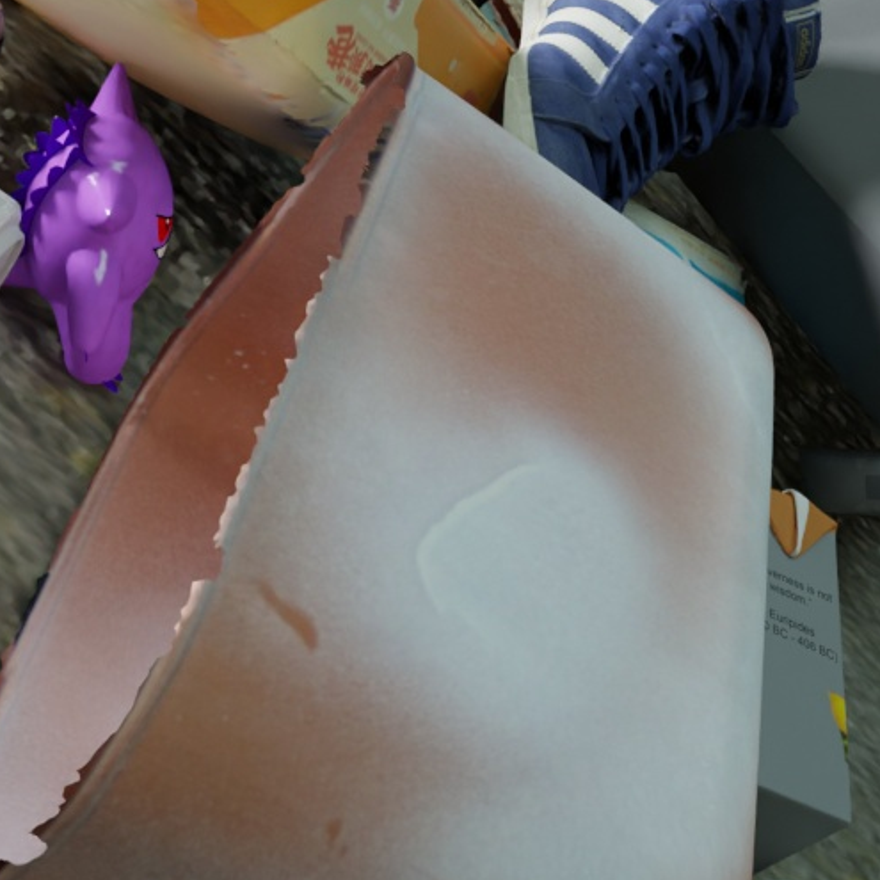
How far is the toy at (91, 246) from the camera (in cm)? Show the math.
Edges: (118, 67), (110, 389)
Physical span: about 10.7 cm
Span in pixels = sqrt((118 - 110)^2 + (389 - 67)^2) = 322 px
Focal length: about 1630 px
Distance = focal length * physical span / span in pixels = 1630 * 10.7 / 322 = 54.2 cm
